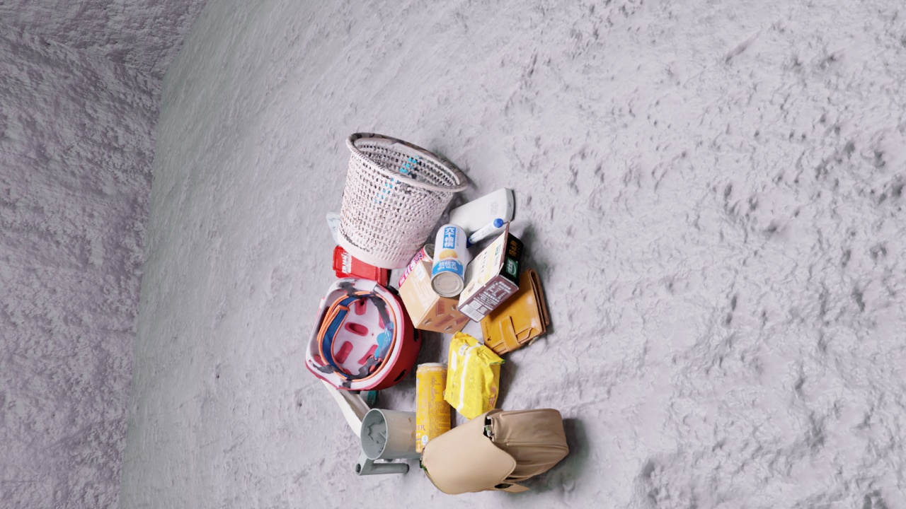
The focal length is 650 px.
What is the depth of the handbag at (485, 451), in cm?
89.9
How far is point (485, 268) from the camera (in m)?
0.988
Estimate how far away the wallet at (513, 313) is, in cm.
100.9
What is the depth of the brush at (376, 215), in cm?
134.8
